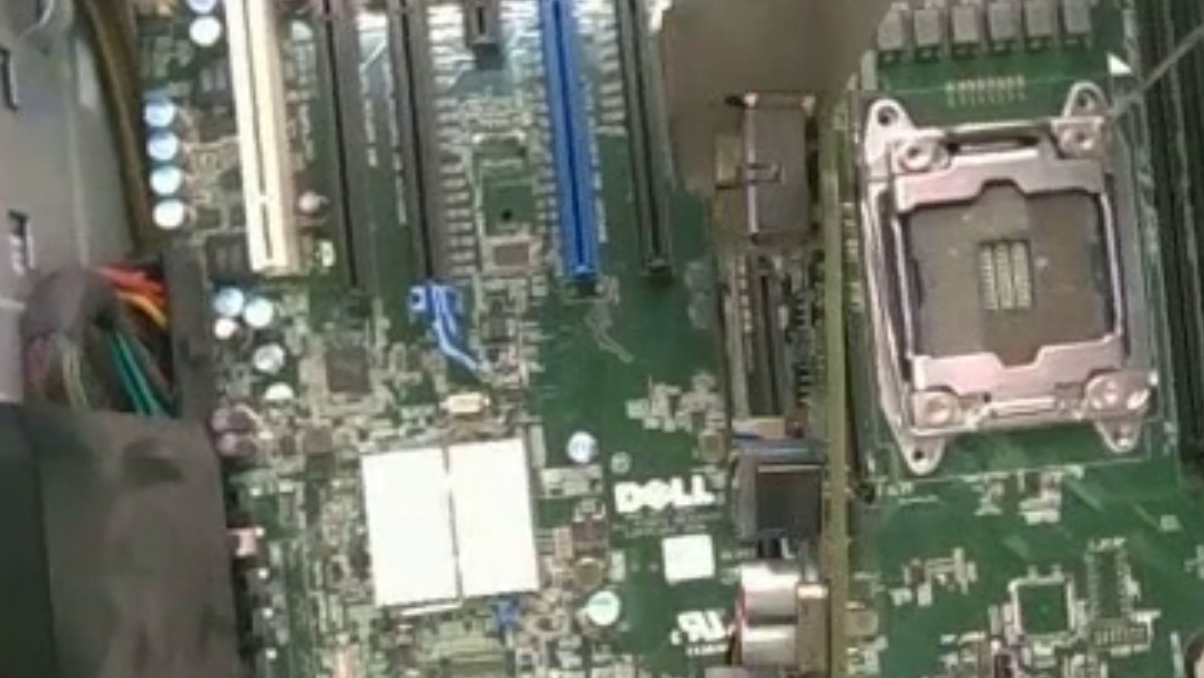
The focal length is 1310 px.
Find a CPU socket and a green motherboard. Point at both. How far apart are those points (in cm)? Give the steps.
CPU socket: pixel (996, 227), depth: about 36.0 cm
Green motherboard: pixel (1049, 576), depth: about 36.3 cm
Difference across the image: about 9.8 cm
Depth difference = 36.3 - 36.0 = 0.3 cm
Straight-line distance = sqrt(difference across the image^2 + depth difference^2) = sqrt(9.8^2 + 0.3^2) = 9.8 cm
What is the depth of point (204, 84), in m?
0.354
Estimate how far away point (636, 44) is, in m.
0.359
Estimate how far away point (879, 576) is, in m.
0.362
